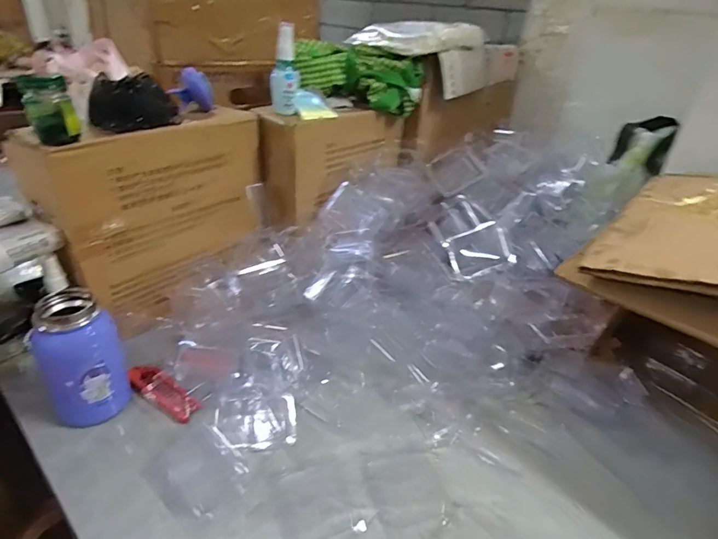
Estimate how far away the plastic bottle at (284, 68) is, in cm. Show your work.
Endpoints: (281, 21), (287, 116)
Actual size ≈ 13.7 cm
Size in pixels = √((287 − 281)² + (116 − 21)²) = 95 px
Focal length ≈ 430 px
Depth = focal length × actual size ÷ size in pixels = 430 × 13.7 ÷ 95 = 62.0 cm
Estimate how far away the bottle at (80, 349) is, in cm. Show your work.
Endpoints: (54, 292), (105, 421)
Actual size ≈ 14.7 cm
Size in pixels = √((105 − 54)² + (421 − 292)²) = 139 px
Depth = focal length × actual size ÷ size in pixels = 430 × 14.7 ÷ 139 = 45.5 cm
